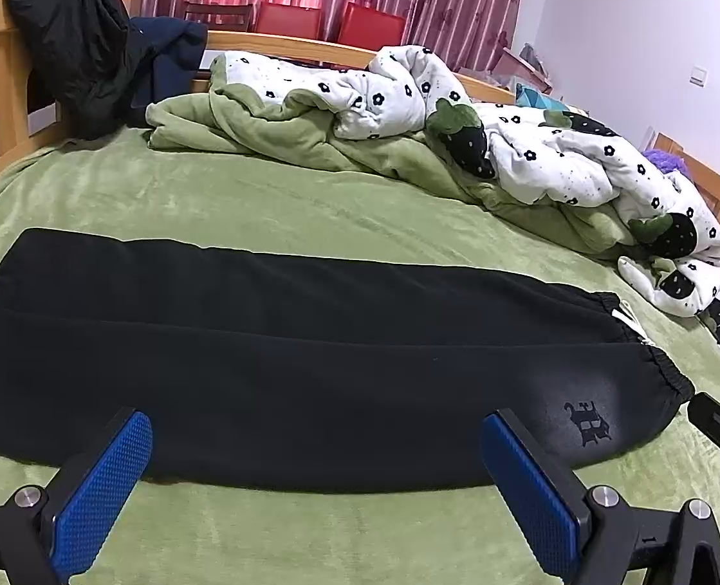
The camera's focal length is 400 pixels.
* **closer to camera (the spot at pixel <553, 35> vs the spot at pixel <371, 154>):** the spot at pixel <371, 154>
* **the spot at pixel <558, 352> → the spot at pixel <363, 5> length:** 91.4 inches
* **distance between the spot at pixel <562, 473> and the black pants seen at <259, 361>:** 11.6 inches
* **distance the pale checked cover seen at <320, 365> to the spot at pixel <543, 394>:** not in this picture
